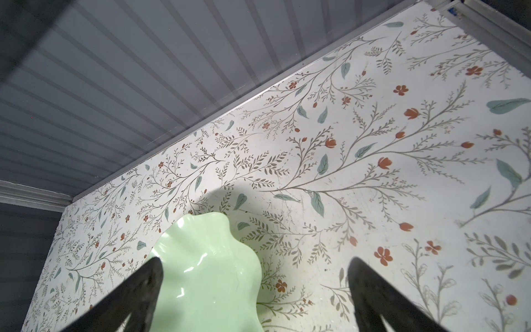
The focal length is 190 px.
The pale green fruit bowl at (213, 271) — how much sideways and how much up or down to line up?
A) left by 2.6 inches / down by 7.5 inches B) right by 2.6 inches / down by 7.5 inches C) left by 2.6 inches / up by 7.5 inches D) right by 2.6 inches / up by 7.5 inches
Answer: A
Suppose you drive the end effector forward by 7.5 inches. Would you still come up short of the pale green fruit bowl?
A) Yes B) No
Answer: B
